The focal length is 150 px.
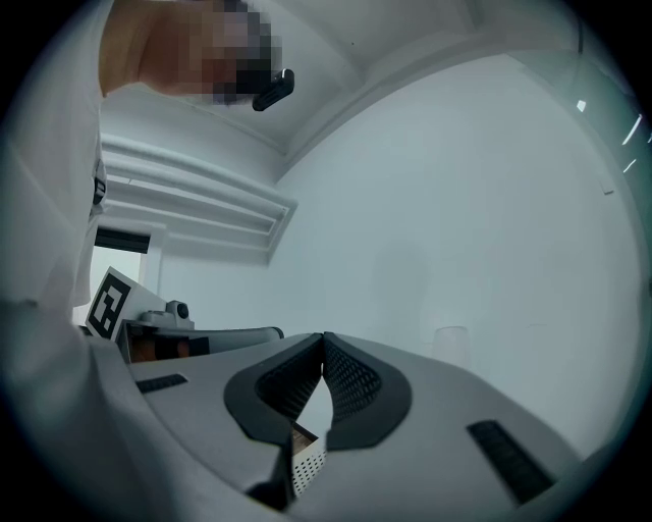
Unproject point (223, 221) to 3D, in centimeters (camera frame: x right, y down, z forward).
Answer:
(-90.9, -32.6, 118.1)

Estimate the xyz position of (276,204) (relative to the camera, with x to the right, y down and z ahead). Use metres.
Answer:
(-0.423, -0.453, 1.206)

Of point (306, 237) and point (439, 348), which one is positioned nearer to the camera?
point (439, 348)

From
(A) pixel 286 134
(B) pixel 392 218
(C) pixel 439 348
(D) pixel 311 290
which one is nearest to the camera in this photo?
(C) pixel 439 348

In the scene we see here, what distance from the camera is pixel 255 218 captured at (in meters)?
1.366

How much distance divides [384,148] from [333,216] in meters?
0.518

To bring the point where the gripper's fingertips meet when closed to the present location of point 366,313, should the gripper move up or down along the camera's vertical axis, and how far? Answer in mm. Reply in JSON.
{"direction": "down", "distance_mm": 222}

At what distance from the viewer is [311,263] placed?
1.049 m

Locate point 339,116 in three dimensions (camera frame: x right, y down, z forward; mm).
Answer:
(126, -1467, 1253)

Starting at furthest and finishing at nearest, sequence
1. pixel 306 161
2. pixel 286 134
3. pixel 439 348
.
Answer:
pixel 286 134 > pixel 306 161 > pixel 439 348

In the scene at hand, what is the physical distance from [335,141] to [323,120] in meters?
0.751

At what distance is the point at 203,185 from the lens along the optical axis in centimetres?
83.1

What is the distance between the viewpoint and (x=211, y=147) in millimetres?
1147

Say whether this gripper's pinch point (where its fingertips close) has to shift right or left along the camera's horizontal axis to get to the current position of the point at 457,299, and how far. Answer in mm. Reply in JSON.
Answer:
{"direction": "right", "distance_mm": 516}

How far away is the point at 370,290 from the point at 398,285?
0.144m

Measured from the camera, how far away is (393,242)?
0.695 m

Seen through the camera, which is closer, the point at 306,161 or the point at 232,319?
the point at 232,319

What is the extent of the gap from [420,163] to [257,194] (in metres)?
1.056

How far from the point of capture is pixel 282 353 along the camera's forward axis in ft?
0.237

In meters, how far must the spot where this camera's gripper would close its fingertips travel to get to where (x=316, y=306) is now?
0.894

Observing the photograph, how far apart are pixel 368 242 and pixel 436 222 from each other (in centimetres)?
33.9

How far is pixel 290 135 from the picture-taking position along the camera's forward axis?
5.763 ft

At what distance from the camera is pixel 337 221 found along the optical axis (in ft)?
3.077

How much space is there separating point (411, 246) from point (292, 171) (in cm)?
132.8

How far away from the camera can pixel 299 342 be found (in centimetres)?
9.1

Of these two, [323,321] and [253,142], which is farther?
[253,142]

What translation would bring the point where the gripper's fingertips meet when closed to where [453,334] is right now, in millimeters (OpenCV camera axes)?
(397, 182, 263)
